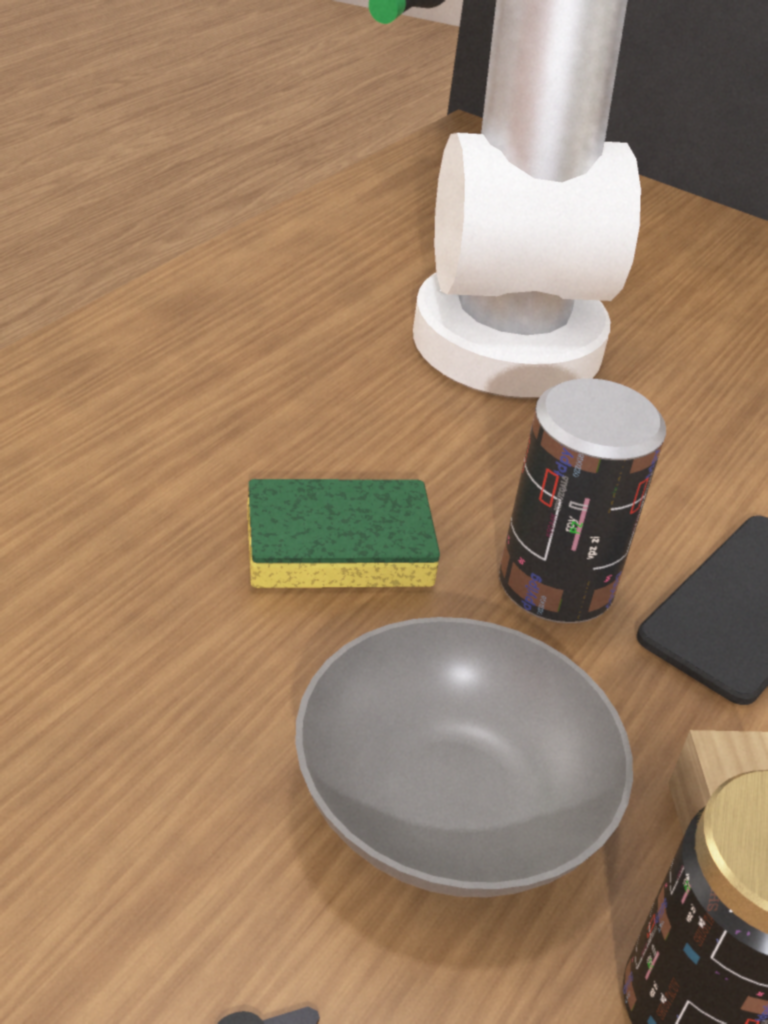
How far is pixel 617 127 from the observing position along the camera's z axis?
1.114 m

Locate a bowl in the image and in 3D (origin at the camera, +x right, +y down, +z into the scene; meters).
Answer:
(463,756), at (0.038, 0.117, 0.583)

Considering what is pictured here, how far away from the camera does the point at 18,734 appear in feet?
1.873

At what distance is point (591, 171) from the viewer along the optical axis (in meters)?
0.767

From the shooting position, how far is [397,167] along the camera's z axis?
1084 millimetres

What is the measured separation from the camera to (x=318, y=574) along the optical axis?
657mm

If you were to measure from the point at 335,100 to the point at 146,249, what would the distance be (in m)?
0.931

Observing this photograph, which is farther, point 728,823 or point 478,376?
point 478,376

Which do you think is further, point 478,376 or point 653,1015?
point 478,376

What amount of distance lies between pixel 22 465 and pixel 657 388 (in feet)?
1.418

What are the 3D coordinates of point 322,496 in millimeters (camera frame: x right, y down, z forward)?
(-35, -9, 687)

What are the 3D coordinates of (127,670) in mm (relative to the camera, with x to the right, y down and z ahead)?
(-128, 79, 608)

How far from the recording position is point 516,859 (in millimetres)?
538

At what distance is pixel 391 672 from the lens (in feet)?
1.948

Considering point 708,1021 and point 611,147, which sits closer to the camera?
point 708,1021

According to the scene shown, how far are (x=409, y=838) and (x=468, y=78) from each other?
85.1cm

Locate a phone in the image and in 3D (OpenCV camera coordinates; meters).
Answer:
(719,618), at (0.185, 0.059, 0.669)

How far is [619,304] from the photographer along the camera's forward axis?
0.938 meters

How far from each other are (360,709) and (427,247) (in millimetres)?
502
